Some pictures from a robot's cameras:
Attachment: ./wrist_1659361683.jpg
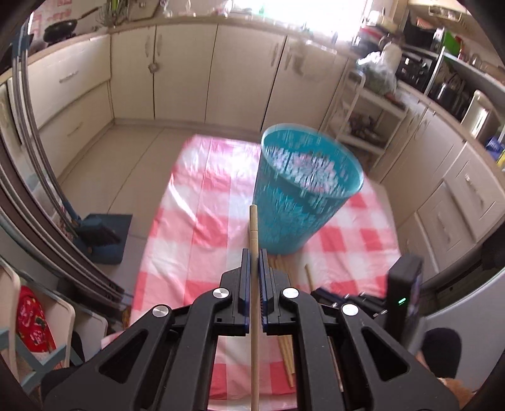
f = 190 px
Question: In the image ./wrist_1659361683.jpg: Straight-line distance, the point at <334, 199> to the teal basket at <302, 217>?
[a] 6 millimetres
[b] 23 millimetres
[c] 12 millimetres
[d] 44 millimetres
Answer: d

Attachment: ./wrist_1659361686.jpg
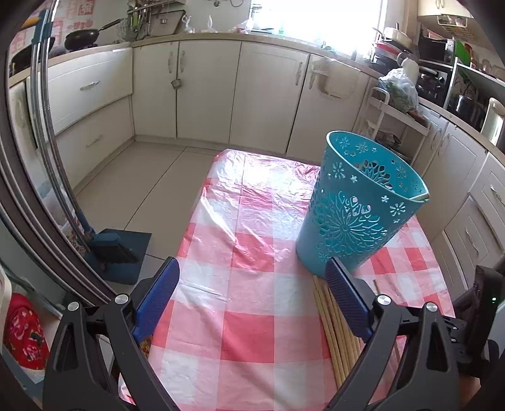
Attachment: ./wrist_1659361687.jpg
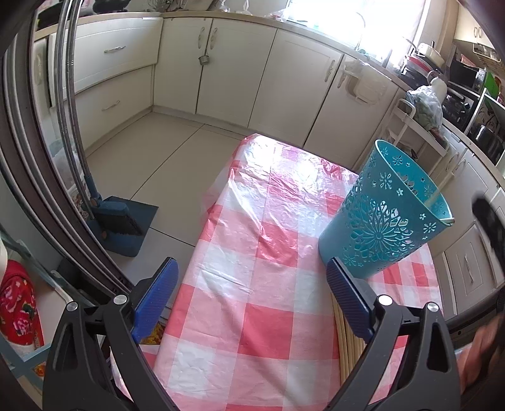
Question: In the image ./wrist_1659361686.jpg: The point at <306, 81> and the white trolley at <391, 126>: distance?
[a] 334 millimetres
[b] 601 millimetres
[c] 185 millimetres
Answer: b

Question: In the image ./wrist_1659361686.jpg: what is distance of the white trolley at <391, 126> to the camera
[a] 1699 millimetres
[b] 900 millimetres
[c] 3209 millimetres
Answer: b

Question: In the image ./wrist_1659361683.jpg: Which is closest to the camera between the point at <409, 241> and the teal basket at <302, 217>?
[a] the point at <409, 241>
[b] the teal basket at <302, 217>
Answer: b

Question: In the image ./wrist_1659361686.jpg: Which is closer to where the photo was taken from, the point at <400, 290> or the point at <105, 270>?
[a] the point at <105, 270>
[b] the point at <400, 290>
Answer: b

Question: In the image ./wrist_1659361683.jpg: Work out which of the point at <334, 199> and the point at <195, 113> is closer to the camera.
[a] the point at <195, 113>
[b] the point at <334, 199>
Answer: b

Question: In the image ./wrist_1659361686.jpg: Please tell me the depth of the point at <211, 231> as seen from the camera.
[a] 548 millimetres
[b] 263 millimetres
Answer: b

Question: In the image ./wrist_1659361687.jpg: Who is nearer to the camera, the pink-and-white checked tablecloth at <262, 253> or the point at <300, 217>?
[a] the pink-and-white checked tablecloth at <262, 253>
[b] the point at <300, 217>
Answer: a

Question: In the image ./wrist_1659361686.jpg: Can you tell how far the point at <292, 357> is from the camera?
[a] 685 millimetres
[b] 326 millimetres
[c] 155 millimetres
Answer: c

